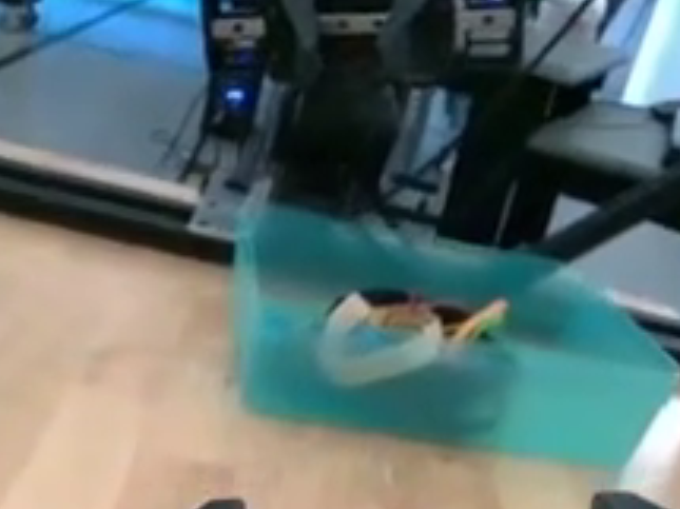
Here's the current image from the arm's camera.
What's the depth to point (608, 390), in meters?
It's roughly 0.577 meters from the lens.
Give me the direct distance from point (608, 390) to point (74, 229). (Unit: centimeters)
My estimate is 40.3 centimeters.
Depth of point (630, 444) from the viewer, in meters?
That's 0.595 meters.
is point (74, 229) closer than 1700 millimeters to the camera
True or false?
true
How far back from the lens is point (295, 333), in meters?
That's 0.543 meters.
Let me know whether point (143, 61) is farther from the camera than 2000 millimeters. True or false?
true
